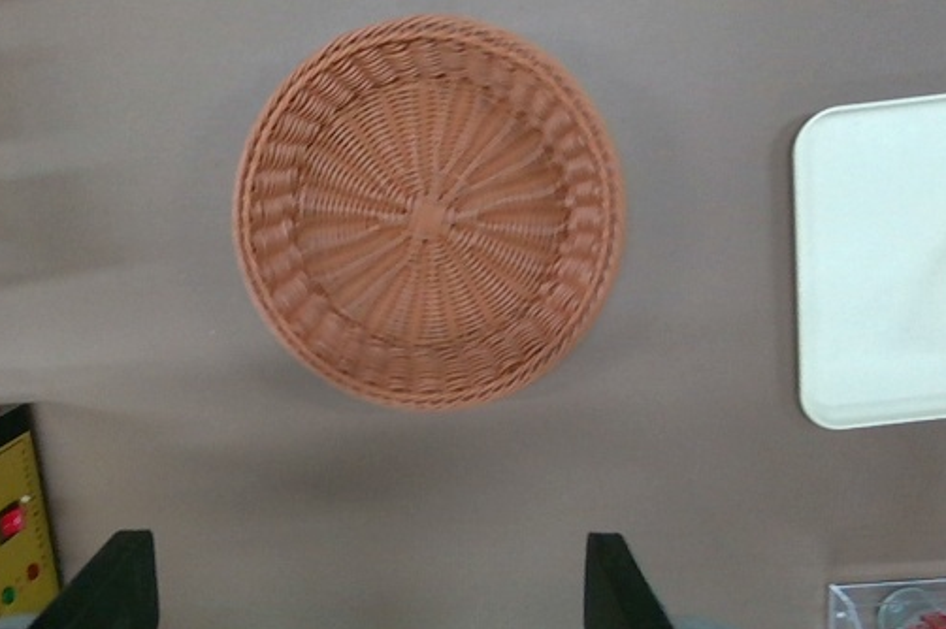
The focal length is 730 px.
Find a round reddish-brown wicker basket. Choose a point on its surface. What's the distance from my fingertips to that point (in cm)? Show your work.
Where the fingertips would meet: pixel (376, 543), depth: about 16.3 cm
Round reddish-brown wicker basket: pixel (432, 204), depth: about 59.0 cm
Ahead = object depth - fingertip depth = 59.0 - 16.3 = 42.7 cm
Right of the fingertips: about 1.3 cm
Down from the fingertips: about -13.7 cm
Straight-line distance = sqrt(ahead^2 + right^2 + down^2) = sqrt(42.7^2 + 1.3^2 + (-13.7)^2) = 44.9 cm
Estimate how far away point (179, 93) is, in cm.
59.3
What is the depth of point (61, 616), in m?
0.12
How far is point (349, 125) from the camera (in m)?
0.58
